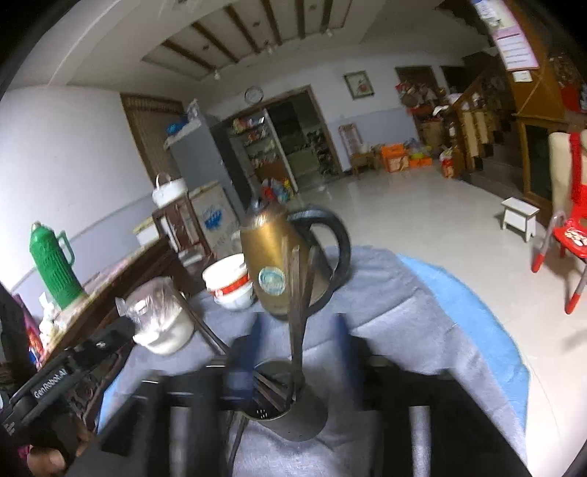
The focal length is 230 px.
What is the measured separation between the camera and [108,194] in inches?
56.04

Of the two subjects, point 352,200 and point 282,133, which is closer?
point 352,200

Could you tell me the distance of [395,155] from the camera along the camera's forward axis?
332.1 centimetres

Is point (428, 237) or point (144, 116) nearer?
point (428, 237)

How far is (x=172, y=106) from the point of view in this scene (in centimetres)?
258.4

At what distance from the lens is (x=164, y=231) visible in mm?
1521

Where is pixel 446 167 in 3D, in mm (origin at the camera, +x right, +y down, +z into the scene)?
(2001, -1220, 2351)

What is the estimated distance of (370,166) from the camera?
382.1 centimetres

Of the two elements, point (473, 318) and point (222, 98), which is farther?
point (222, 98)

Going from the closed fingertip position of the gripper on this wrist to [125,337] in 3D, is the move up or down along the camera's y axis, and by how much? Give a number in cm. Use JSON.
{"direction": "down", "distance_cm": 2.9}

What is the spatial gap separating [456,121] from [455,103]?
231 millimetres

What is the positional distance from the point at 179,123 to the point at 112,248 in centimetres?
182.2

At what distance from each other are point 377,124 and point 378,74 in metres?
1.118

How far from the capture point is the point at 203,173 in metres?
2.518

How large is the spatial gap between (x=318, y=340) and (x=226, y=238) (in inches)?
80.87

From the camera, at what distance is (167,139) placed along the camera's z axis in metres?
2.309

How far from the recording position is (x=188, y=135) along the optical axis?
228.0cm

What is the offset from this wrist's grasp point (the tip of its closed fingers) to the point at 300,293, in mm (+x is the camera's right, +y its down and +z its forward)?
(3, -7, 65)

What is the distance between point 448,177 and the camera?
240.4cm

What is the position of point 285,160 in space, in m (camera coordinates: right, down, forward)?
(-0.221, -1.945, 4.158)

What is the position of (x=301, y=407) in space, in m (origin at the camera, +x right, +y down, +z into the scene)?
(0.005, 0.147, 0.189)

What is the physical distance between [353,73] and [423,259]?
3.972 m

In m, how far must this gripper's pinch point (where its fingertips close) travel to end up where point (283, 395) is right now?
0.141

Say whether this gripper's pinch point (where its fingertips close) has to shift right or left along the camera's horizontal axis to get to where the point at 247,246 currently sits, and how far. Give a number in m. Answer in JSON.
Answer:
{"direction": "left", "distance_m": 0.090}

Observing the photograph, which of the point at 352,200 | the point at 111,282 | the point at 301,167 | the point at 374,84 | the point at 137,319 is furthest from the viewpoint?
the point at 301,167

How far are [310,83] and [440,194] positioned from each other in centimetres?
315.4

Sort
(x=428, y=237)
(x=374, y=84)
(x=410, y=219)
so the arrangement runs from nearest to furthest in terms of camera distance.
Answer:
1. (x=428, y=237)
2. (x=410, y=219)
3. (x=374, y=84)
